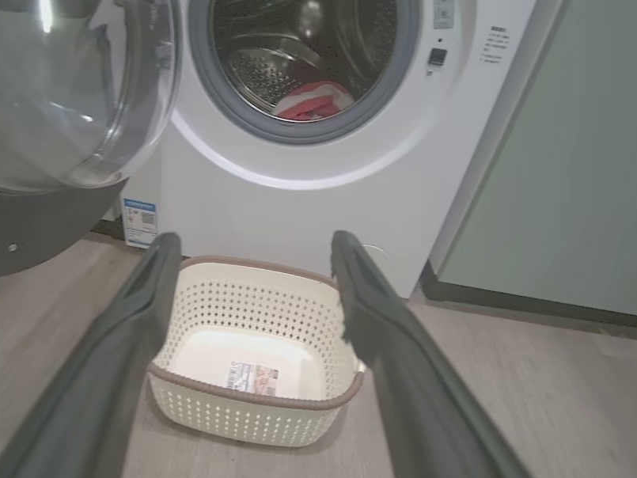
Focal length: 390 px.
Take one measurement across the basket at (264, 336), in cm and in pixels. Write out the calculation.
Physical size ≈ 25.3 cm
Edges: (239, 439), (282, 267)
Size in the image = sqrt((282 - 239)^2 + (439 - 267)^2) = 177 px
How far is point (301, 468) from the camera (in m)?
0.517
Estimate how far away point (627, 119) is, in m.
0.547
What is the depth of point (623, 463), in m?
0.562
